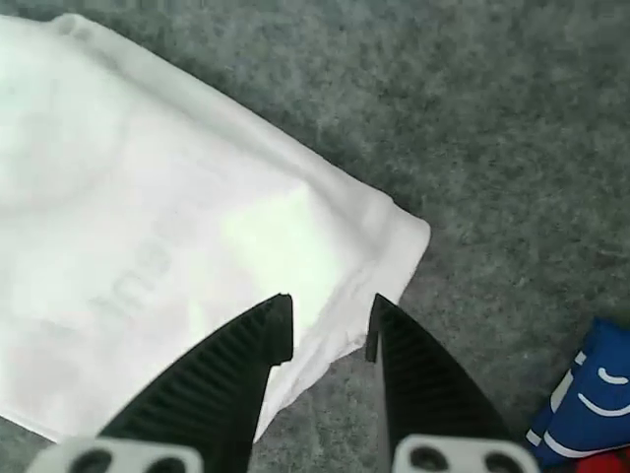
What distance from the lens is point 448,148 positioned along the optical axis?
0.17 metres

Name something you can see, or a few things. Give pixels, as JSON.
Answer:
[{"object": "folded white cloth shirt", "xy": [128, 217]}]

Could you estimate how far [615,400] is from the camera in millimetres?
184

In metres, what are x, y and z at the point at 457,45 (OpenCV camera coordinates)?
(0.048, -0.070, 0.163)

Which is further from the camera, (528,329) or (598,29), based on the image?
(528,329)

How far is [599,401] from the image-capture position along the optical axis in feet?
0.61

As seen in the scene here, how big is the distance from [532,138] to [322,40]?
0.09 m

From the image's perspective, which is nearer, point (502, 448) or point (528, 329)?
point (502, 448)

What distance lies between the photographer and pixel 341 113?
0.560ft

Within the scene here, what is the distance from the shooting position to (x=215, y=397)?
0.09m

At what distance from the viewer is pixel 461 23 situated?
161mm

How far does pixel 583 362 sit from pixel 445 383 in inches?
5.28

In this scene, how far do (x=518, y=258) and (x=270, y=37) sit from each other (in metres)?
0.13

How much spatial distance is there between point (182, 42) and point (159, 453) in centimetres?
14.1

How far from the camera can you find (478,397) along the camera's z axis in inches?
3.60

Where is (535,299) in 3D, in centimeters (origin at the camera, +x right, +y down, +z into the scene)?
(9.3, 2.7, 19.6)

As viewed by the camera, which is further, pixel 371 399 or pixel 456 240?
pixel 371 399

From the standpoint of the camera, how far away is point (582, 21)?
0.526 ft
